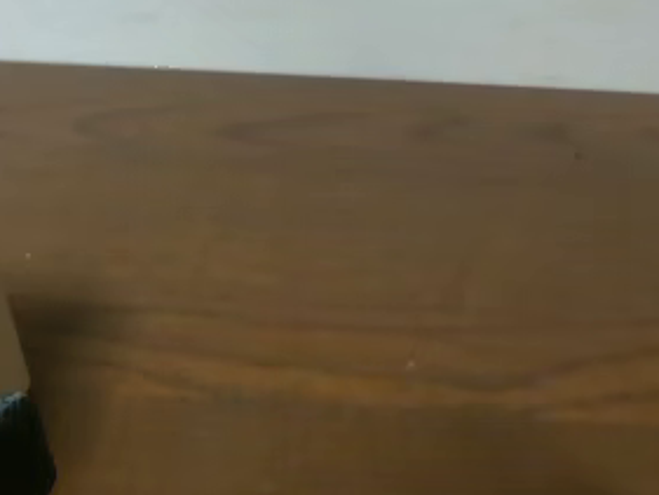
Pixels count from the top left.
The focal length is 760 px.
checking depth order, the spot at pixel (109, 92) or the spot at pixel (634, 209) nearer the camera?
spot at pixel (634, 209)
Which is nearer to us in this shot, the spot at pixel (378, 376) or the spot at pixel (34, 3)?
spot at pixel (378, 376)
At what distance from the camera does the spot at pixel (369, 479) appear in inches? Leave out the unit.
11.8
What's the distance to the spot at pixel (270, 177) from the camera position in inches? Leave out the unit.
18.9
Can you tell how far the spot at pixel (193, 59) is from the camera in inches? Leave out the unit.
23.9
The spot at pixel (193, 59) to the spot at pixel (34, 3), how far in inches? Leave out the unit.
5.0
